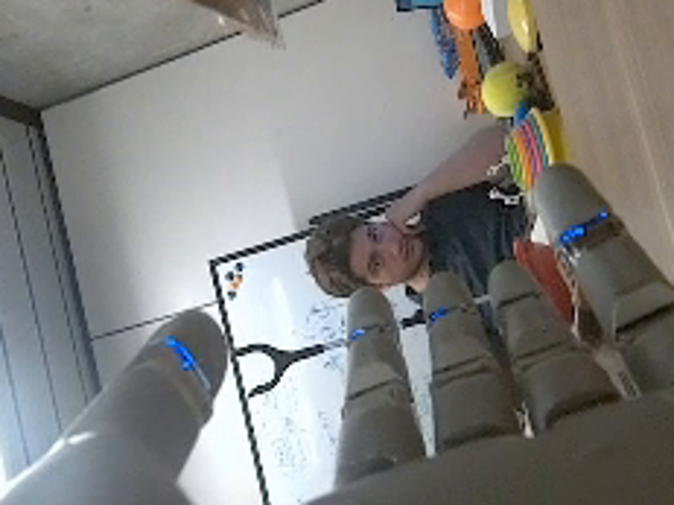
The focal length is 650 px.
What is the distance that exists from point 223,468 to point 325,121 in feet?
4.008

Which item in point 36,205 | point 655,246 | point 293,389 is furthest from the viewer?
point 36,205

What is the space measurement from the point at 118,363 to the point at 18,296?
0.456m

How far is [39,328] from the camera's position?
219.3cm

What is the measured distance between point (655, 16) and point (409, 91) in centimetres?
204.8

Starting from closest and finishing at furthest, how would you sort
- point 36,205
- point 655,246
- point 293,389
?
1. point 655,246
2. point 293,389
3. point 36,205

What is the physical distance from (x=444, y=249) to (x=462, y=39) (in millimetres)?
745

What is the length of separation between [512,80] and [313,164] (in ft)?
5.022

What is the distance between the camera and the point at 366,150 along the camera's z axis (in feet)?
7.591

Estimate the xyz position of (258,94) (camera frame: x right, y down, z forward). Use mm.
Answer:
(-299, -529, 2385)

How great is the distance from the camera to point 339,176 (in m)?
2.323

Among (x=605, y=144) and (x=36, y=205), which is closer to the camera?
(x=605, y=144)

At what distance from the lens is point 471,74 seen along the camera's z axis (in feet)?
6.622

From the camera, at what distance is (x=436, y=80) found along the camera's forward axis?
2290 millimetres

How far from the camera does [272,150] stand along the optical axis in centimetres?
236.8

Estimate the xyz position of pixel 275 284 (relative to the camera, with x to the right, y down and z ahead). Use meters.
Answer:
(-0.205, 0.099, 2.077)

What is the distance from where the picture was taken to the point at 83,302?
2455mm

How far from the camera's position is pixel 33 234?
228.5 centimetres

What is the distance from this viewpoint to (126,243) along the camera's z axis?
8.013 feet

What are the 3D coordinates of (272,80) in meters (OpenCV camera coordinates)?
(-0.244, -0.575, 2.379)

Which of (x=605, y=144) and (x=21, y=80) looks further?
(x=21, y=80)

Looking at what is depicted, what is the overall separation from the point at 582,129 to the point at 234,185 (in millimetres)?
2000
